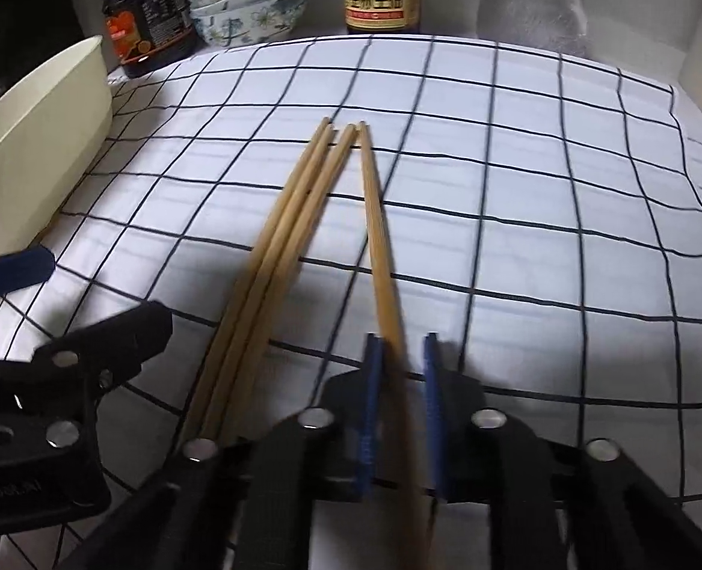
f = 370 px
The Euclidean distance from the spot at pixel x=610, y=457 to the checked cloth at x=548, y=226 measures 12cm.
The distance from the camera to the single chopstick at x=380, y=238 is 16cm.
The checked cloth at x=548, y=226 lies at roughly 15cm from the camera.
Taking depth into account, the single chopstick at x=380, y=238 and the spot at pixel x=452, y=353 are 6cm apart.
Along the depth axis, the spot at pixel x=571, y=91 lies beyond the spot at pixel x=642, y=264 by 6cm.
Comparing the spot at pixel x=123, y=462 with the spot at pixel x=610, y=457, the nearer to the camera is the spot at pixel x=610, y=457.
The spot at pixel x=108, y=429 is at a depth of 12cm.
